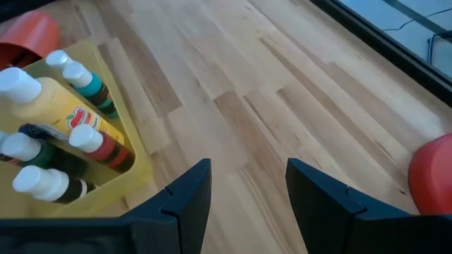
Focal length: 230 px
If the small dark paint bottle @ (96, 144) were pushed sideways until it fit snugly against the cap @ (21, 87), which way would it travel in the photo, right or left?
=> left
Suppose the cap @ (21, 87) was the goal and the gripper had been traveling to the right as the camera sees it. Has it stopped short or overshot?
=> overshot
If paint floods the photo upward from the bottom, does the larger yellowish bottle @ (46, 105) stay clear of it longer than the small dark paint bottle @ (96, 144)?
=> yes
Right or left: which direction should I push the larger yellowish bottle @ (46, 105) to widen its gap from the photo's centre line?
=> left
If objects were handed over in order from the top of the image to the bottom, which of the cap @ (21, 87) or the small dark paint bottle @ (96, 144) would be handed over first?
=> the cap
